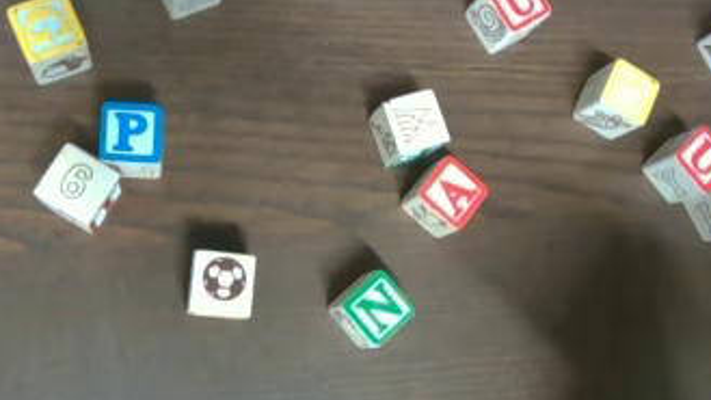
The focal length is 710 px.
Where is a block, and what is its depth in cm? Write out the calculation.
Location: (46, 24)
Endpoints: (23, 49), (81, 25)
Size in pixels = sqrt((81 - 23)^2 + (49 - 25)^2) = 63 px
Physical size: about 3.0 cm
Distance from the camera = focal length * physical size / size in pixels = 710 * 3.0 / 63 = 33.8 cm
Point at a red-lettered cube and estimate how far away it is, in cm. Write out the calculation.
Location: (450, 193)
Endpoints: (422, 226), (470, 173)
Size in pixels = sqrt((470 - 422)^2 + (226 - 173)^2) = 72 px
Physical size: about 3.7 cm
Distance from the camera = focal length * physical size / size in pixels = 710 * 3.7 / 72 = 36.5 cm
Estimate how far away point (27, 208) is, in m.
0.36
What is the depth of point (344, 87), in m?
0.40
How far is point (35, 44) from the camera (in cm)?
33.8
